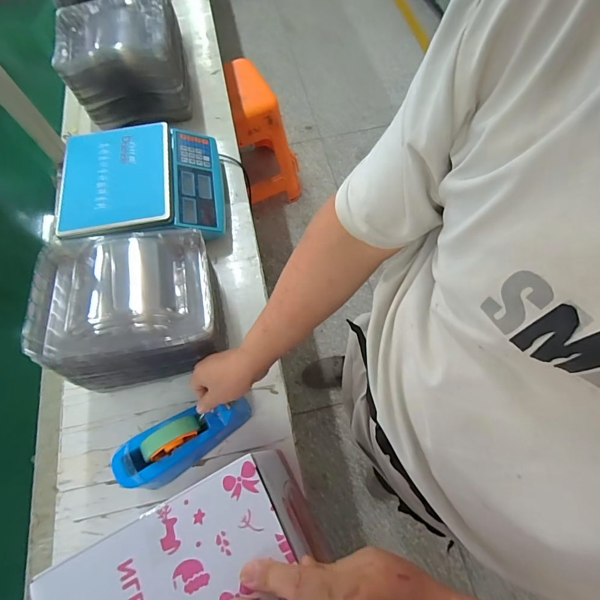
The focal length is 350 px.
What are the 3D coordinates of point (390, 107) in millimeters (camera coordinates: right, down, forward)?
(454, -978, 1741)

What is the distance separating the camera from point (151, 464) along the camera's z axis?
0.519 meters

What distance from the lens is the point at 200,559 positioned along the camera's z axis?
0.295 meters

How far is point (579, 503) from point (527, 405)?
54mm

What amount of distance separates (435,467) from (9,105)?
962 mm

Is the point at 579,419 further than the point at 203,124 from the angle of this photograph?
No

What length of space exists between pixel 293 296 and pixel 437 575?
112.4 cm

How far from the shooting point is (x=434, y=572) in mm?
1075

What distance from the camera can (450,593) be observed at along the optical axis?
285mm

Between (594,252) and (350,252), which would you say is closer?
(594,252)

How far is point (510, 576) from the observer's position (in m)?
0.284

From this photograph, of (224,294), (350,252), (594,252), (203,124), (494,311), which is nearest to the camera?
(594,252)

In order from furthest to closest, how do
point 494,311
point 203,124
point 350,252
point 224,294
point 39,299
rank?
point 203,124 > point 224,294 > point 39,299 > point 350,252 > point 494,311

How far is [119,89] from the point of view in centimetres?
77.7

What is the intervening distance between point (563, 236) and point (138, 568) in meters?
0.377

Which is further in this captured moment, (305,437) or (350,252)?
(305,437)

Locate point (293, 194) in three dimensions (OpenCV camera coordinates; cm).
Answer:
(-3.1, -49.1, 160.4)

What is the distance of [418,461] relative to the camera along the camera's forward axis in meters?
0.299

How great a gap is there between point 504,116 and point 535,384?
0.156 m

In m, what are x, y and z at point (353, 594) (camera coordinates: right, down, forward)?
(0.039, 0.214, 0.265)

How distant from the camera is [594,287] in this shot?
0.160 m

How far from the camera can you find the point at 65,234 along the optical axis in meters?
0.643

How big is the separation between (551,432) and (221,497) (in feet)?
0.834
